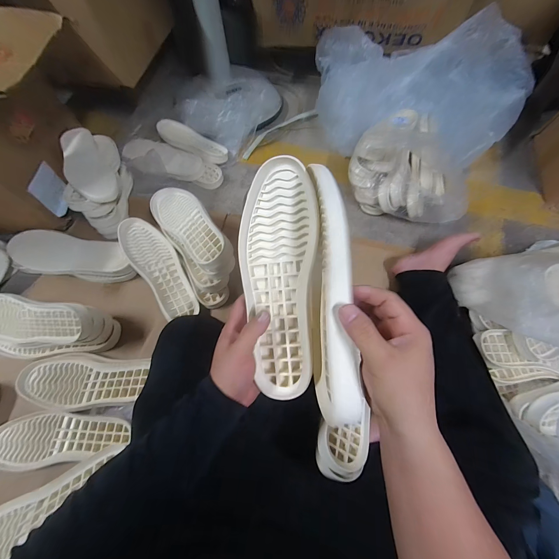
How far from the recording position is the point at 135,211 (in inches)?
27.72

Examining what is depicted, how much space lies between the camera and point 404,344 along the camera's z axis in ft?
0.74

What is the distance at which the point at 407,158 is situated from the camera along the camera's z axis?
703 mm

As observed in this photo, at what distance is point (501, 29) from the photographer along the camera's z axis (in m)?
0.70

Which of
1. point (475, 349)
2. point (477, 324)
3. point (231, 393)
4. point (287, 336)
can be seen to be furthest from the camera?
point (477, 324)

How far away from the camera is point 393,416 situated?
216 millimetres

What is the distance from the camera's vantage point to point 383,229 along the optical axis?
0.70m

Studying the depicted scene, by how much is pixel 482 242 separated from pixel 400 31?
0.66 m

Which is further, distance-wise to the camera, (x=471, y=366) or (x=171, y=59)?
(x=171, y=59)

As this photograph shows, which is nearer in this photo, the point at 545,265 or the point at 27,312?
the point at 545,265

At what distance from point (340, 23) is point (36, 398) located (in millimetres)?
1220

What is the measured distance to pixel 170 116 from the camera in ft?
2.89

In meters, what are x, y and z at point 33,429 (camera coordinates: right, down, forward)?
(-0.459, 0.281, 0.481)

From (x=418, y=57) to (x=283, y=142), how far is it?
44.8 centimetres

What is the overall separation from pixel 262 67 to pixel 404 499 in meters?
1.28

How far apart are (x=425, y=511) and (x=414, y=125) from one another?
839 mm

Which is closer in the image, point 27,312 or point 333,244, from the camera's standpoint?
point 333,244

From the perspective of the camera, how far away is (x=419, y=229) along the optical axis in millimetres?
717

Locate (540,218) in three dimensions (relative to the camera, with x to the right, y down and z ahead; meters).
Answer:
(0.721, -0.169, 0.713)

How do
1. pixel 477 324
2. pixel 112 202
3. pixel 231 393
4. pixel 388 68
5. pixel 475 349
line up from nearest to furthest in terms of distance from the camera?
pixel 231 393
pixel 475 349
pixel 477 324
pixel 112 202
pixel 388 68

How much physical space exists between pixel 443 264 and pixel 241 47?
1.02 metres

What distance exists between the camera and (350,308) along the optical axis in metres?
0.24

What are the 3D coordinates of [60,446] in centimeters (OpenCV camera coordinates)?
(-40.7, 31.0, 48.0)
